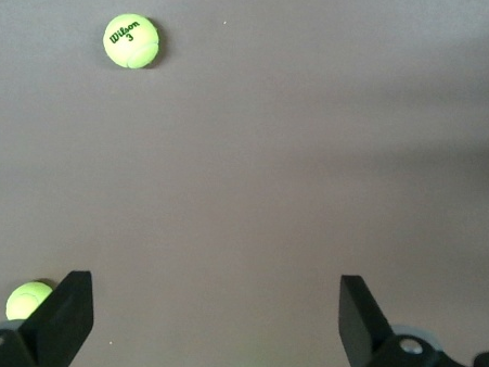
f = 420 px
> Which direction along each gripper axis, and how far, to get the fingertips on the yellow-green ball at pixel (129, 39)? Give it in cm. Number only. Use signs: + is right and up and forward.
(-13.1, 15.4, 36.9)
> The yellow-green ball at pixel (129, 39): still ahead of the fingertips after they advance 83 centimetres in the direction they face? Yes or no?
No
